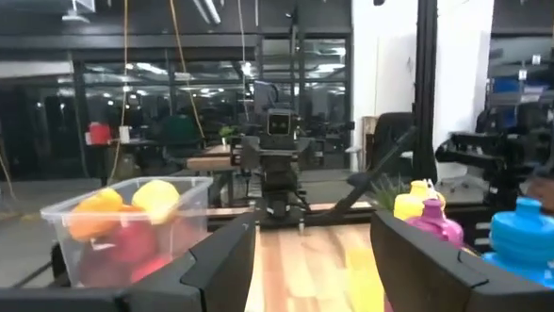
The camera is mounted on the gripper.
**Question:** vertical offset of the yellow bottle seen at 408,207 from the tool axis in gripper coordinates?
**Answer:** The up/down move of the end effector in its own frame that lines it up with the yellow bottle seen at 408,207 is 0.090 m down.

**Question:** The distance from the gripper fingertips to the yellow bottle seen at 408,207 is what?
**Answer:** The fingertips are 0.242 m from the yellow bottle seen at 408,207.

